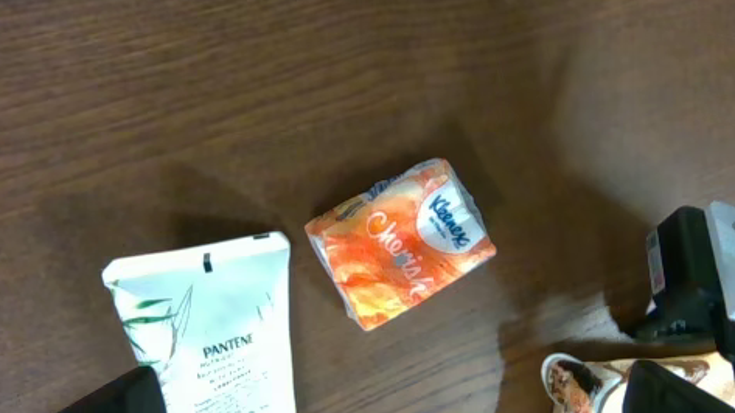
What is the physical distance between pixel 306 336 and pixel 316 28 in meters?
0.14

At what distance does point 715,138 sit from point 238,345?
0.983 ft

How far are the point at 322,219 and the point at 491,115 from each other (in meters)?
0.10

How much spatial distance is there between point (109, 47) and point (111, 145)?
40mm

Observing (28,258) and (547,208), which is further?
(547,208)

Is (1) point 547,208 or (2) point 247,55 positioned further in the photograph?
(1) point 547,208

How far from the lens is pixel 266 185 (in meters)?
0.23

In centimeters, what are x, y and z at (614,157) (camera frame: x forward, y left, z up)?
(28.0, -14.1, 2.8)

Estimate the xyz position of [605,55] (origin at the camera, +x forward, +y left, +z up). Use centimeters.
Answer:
(27.3, -13.2, 8.4)

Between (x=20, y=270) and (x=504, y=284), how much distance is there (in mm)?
222

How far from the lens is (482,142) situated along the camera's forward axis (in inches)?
10.16

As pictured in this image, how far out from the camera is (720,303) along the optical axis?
0.565 feet

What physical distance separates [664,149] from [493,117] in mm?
116

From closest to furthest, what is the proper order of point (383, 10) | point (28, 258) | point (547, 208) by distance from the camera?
point (28, 258)
point (383, 10)
point (547, 208)

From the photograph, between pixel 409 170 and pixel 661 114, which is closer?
pixel 409 170

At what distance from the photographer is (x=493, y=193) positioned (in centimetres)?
26.2

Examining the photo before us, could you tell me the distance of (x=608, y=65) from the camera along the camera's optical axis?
0.900ft

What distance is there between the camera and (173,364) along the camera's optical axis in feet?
0.62

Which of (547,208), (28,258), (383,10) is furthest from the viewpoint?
(547,208)

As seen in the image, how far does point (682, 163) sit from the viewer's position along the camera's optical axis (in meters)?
0.29

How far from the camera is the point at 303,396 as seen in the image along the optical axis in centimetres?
24.5

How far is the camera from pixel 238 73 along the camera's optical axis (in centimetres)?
22.6

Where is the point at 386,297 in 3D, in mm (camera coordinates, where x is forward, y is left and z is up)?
(220, -8, -40)
